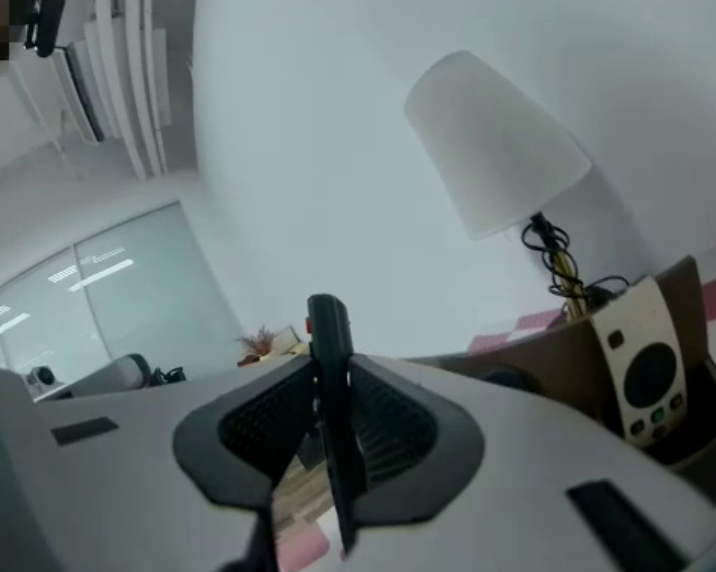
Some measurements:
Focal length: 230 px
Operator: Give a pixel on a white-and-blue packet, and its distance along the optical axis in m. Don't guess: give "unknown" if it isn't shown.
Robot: unknown
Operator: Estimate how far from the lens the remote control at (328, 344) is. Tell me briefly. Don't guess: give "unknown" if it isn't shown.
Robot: That's 0.11 metres.
